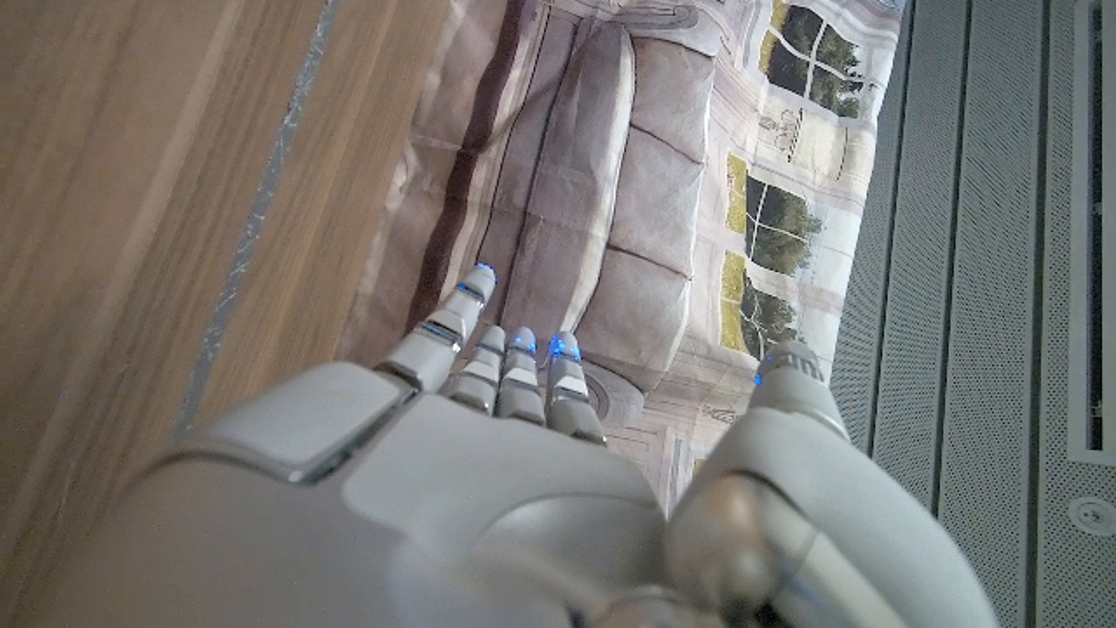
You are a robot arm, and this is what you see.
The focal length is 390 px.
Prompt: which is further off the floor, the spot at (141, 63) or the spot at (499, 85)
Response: the spot at (499, 85)

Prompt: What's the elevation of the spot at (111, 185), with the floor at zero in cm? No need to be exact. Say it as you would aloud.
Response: zero centimetres

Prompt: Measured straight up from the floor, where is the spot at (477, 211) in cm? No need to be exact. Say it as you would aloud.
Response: twelve centimetres

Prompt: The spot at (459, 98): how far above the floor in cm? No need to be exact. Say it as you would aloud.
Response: five centimetres

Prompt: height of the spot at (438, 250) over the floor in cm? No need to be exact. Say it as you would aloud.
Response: nine centimetres

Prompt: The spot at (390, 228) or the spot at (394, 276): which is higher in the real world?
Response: the spot at (394, 276)

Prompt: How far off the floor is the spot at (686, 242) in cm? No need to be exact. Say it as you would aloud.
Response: forty-three centimetres

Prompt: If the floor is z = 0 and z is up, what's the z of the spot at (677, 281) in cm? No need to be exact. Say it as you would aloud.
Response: forty-two centimetres

